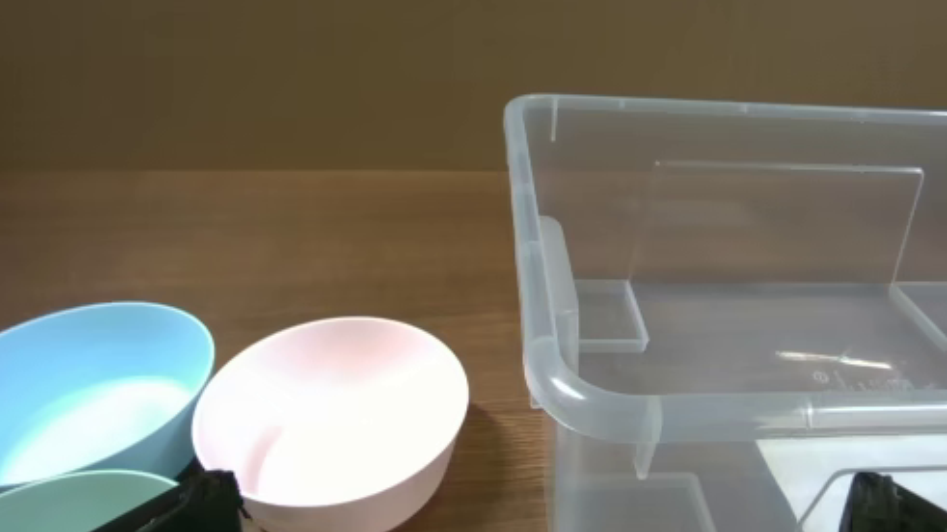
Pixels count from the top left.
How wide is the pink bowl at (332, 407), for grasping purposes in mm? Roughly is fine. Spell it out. one hundred thirteen millimetres
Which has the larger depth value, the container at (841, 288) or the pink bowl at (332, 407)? the container
